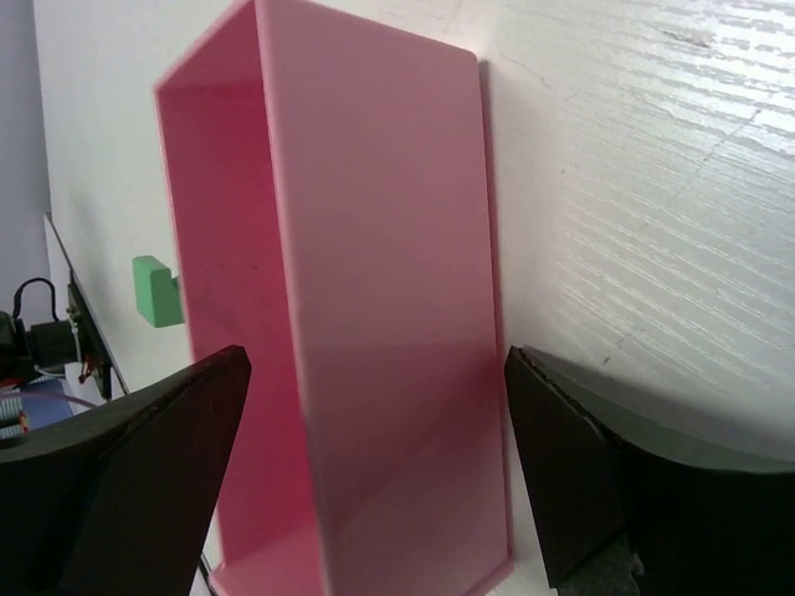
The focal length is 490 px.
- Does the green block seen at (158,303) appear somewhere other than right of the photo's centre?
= yes
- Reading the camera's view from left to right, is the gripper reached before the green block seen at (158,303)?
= no
